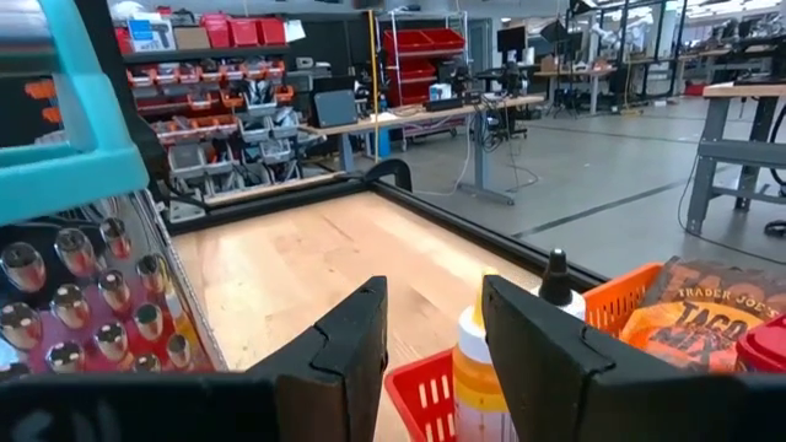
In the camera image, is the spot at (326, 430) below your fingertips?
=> yes
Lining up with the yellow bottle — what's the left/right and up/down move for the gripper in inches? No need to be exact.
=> 1 in right; 4 in down
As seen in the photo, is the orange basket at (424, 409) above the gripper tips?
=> no
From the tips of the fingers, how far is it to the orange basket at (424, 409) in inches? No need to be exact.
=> 5 in
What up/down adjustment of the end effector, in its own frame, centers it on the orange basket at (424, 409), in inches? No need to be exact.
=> 4 in down
